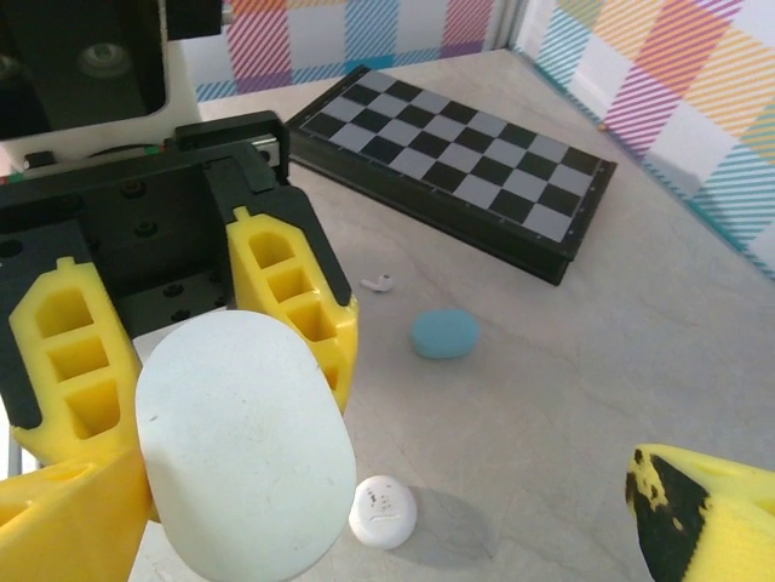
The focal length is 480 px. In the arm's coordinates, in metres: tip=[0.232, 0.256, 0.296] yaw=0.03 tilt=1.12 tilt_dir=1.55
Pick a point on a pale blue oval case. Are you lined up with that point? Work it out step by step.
Pale blue oval case: at (442, 334)
Going straight down, the gripper lands: below the picture
Offset right in the picture ≈ 0.078 m
Offset up in the picture ≈ 0.200 m
Picture right, in the arm's axes = (cos(yaw), sin(yaw)) = (cos(0.03), sin(0.03)) = (1.000, 0.030)
Picture up, in the arm's axes = (-sin(yaw), cos(yaw)) = (-0.030, 1.000)
Move = offset right × picture right + offset up × picture up = 0.078 × (1.000, 0.030) + 0.200 × (-0.030, 1.000) = (0.072, 0.202) m
Goal = tip + move = (0.232, 0.256) + (0.072, 0.202) = (0.304, 0.458) m
Distance to move = √(0.072² + 0.202²) = 0.214 m
Lined up (within 0.02 m)? 0.214 ≥ 0.02, so no
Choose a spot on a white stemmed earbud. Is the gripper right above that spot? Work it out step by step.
White stemmed earbud: at (380, 284)
Going straight down, the gripper lands: below the picture
Offset right in the picture ≈ 0.025 m
Offset up in the picture ≈ 0.263 m
Picture right, in the arm's axes = (cos(yaw), sin(yaw)) = (cos(0.03), sin(0.03)) = (1.000, 0.030)
Picture up, in the arm's axes = (-sin(yaw), cos(yaw)) = (-0.030, 1.000)
Move = offset right × picture right + offset up × picture up = 0.025 × (1.000, 0.030) + 0.263 × (-0.030, 1.000) = (0.017, 0.264) m
Goal = tip + move = (0.232, 0.256) + (0.017, 0.264) = (0.249, 0.520) m
Distance to move = √(0.017² + 0.264²) = 0.265 m
Lined up (within 0.02 m)? 0.265 ≥ 0.02, so no
